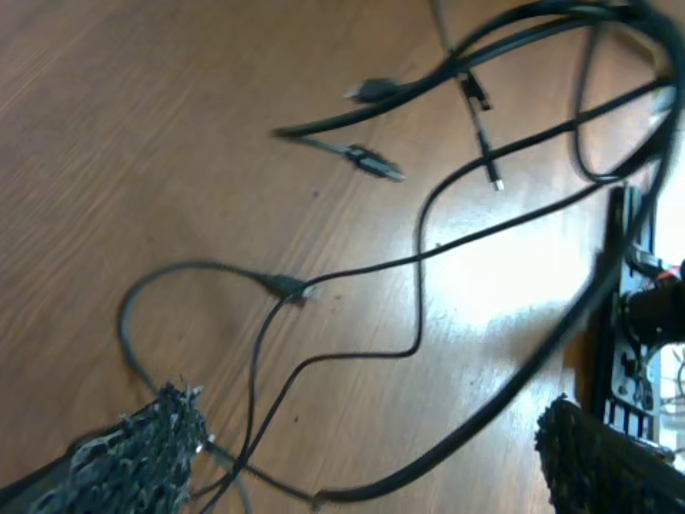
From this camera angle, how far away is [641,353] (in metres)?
0.475

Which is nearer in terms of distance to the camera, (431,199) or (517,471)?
(517,471)

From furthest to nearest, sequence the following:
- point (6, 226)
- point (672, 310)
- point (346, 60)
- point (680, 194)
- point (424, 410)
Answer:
point (680, 194), point (346, 60), point (672, 310), point (424, 410), point (6, 226)

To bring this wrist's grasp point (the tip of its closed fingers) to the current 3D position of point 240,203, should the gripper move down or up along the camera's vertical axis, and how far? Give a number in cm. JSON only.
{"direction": "up", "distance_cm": 8.0}

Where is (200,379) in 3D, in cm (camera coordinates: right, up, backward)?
(-10.5, -9.1, -35.4)

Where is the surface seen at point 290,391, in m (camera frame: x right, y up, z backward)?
(-0.041, -0.107, -0.372)

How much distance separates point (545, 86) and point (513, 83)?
2.45 inches

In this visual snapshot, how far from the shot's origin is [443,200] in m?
0.492

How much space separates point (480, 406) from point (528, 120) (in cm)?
37.5

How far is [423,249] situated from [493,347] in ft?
0.393

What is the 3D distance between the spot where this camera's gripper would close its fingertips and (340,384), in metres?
0.301

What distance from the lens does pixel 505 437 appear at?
421 millimetres

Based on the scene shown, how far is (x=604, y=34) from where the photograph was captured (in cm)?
73.0

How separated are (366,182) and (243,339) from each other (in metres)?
0.196

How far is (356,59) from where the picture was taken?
517 millimetres

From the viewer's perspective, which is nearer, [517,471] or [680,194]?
[517,471]

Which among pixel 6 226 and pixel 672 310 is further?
pixel 672 310

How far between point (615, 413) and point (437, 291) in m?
0.221

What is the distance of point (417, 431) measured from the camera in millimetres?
395

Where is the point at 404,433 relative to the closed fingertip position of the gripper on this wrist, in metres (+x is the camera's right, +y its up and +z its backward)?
(0.047, -0.116, -0.296)

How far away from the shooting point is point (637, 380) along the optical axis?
0.463 meters

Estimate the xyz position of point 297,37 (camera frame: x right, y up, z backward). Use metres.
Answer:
(-0.047, 0.234, -0.499)

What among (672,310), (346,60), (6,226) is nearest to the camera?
(6,226)

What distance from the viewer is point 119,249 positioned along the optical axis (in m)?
0.367

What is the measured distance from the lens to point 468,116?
55.0 centimetres

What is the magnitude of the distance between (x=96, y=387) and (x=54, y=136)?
0.654ft

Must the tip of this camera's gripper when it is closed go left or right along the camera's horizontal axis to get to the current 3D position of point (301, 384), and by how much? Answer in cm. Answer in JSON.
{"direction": "left", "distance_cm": 3.8}
